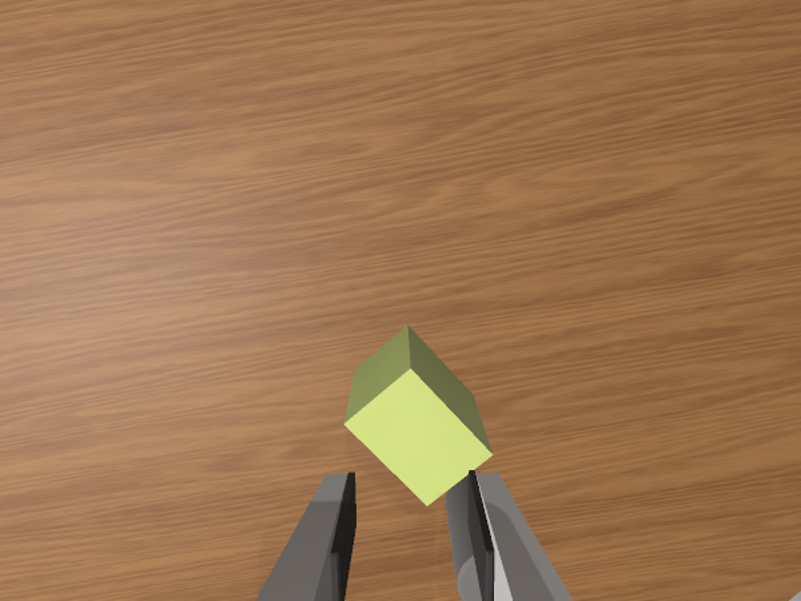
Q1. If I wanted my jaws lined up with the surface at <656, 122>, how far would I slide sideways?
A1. Roughly 10.2 cm right.

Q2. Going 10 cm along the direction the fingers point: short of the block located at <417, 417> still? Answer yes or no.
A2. no

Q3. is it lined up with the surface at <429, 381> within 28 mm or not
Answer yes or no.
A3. yes

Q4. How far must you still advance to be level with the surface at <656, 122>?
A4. Around 8.8 cm forward.

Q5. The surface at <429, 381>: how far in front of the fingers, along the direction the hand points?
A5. 4.9 cm or so.

